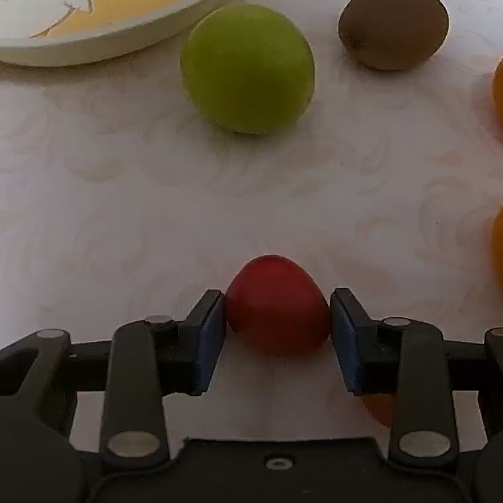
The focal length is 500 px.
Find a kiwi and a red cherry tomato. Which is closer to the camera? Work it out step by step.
Kiwi: at (394, 24), depth ≈ 22.2 cm
Red cherry tomato: at (277, 307), depth ≈ 14.2 cm
Depths: 14.2 < 22.2
Closer to the camera: red cherry tomato
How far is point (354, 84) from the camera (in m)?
0.23
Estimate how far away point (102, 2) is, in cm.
25.2
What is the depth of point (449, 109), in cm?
23.2
